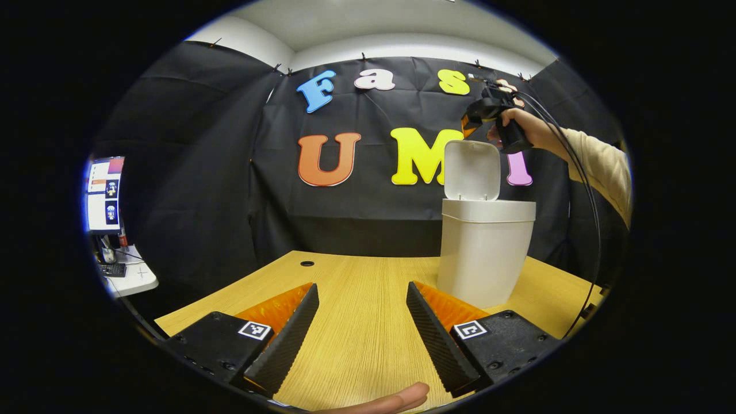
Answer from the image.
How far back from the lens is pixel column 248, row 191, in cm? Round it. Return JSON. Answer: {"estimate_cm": 76}
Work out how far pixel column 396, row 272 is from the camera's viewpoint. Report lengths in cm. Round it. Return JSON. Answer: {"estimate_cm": 55}
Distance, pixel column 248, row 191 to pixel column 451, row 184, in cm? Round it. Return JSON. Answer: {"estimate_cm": 86}
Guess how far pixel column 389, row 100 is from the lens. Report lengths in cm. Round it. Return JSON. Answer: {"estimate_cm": 74}
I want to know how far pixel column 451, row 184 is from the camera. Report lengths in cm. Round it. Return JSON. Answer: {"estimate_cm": 46}
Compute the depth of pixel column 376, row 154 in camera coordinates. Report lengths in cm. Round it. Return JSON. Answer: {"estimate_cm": 76}
